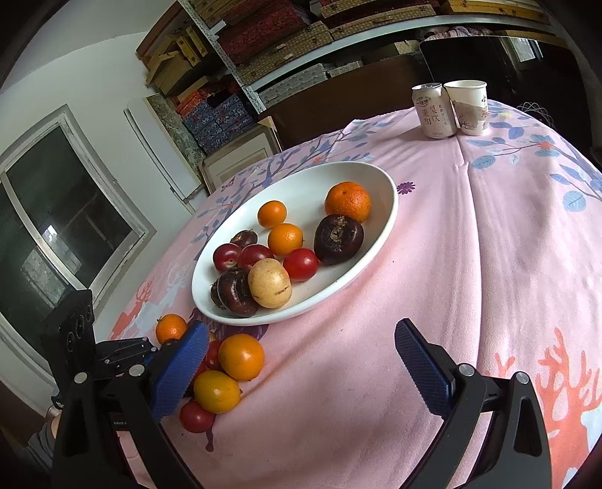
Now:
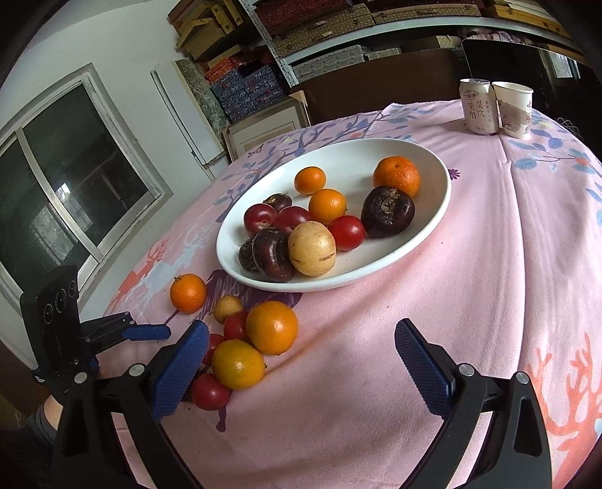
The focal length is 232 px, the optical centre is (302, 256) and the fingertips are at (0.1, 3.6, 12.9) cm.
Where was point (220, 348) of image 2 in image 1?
[198, 378]
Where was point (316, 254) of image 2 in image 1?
[271, 290]
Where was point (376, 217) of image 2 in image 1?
[325, 247]
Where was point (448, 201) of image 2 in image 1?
[394, 219]
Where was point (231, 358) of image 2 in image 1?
[209, 386]
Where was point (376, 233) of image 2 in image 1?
[329, 261]
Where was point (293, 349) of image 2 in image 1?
[263, 374]
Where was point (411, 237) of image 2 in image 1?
[357, 261]
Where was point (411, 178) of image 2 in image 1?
[358, 202]
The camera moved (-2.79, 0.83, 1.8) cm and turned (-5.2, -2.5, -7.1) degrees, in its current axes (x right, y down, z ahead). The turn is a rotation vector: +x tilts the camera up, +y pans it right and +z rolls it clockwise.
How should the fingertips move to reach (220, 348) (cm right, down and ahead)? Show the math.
Match in image 1: (198, 378)
Lens distortion: too large to triangulate
Depth ≈ 14.4 cm
Right of the camera ≈ -5.7 cm
Down from the camera ≈ 6.3 cm
Offset = (right, down, depth) − fingertips = (-5.7, 6.3, 14.4) − (0.1, 3.6, 12.9) = (-5.8, 2.7, 1.5) cm
Would closing now pinch that exact spot? no
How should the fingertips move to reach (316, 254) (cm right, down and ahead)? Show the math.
Match in image 1: (271, 290)
Lens distortion: small
Without the rotation = (271, 290) rotated by (5.2, 2.5, 7.1) degrees = (279, 265)
Parallax in x = 279 − 316 = -37 px
Pixels from centre = 279 − 302 = -23 px
Depth = (focal length × move right − pixels from centre × move ahead) ÷ parallax = (232 × (-2.79) − (-23) × 1.8) ÷ (-37) = (-647.28 − (-41.4)) ÷ (-37) = -605.88 ÷ (-37) = 16.4 cm
Right of the camera = (x − centre x) × depth ÷ focal length = (316 − 302) × 16.4 ÷ 232 = 1.0 cm
Down from the camera = (y − centre y) × depth ÷ focal length = (254 − 256) × 16.4 ÷ 232 = -0.1 cm
Offset = (right, down, depth) − fingertips = (1.0, -0.1, 16.4) − (0.1, 3.6, 12.9) = (0.9, -3.7, 3.5) cm
Would closing now pinch that exact spot? no
